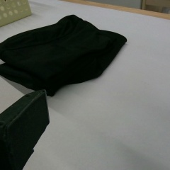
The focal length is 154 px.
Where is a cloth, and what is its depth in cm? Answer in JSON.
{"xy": [61, 53], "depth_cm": 22.1}
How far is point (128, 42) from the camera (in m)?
0.290
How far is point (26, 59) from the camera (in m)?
0.206
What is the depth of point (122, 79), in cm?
21.4
